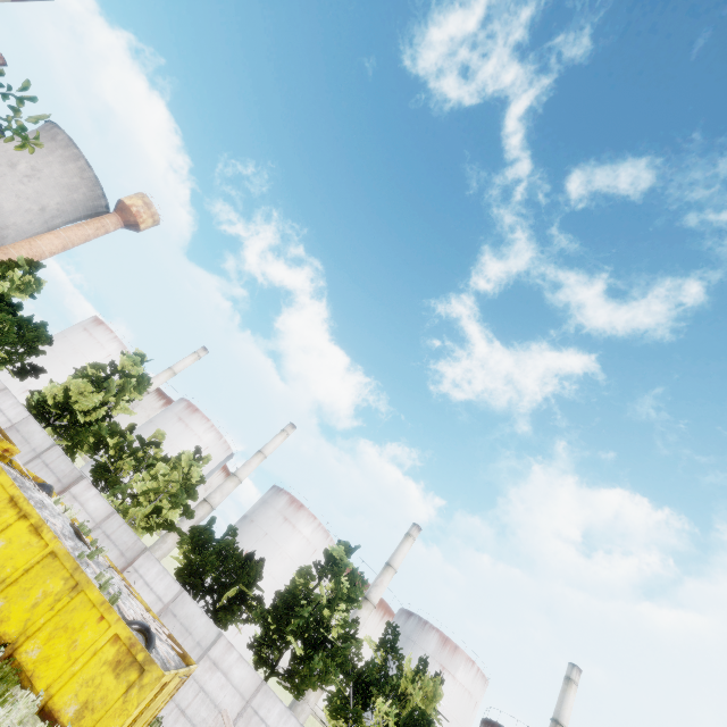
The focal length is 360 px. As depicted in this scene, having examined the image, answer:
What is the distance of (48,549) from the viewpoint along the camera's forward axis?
12453mm

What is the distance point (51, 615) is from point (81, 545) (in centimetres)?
278

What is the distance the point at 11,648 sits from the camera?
1088 cm

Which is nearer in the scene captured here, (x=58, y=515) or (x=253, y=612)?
(x=58, y=515)

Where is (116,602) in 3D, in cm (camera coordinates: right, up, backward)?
(-850, -822, -1250)

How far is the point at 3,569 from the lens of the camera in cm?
1198

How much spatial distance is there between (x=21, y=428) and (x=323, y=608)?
20.7 meters

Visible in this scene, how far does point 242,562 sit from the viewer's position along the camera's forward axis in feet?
78.5

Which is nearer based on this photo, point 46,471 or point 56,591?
point 56,591

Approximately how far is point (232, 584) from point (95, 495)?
10.4m

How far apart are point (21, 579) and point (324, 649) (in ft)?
47.4

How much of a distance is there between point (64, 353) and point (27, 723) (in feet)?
208

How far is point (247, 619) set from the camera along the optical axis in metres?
22.9

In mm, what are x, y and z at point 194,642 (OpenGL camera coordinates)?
(-7976, -13186, -17188)

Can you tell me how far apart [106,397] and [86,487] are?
293 inches

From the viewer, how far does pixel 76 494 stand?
2011cm

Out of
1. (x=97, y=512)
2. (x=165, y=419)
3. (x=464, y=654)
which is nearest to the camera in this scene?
(x=97, y=512)

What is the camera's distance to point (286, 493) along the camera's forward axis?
5122 centimetres

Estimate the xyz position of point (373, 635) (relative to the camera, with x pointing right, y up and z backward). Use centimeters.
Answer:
(204, -5744, -7675)

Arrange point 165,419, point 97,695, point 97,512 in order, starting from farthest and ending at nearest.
point 165,419 > point 97,512 > point 97,695

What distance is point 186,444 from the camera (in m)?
53.3

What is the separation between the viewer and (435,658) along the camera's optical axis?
42281mm

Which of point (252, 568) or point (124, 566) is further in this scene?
point (252, 568)
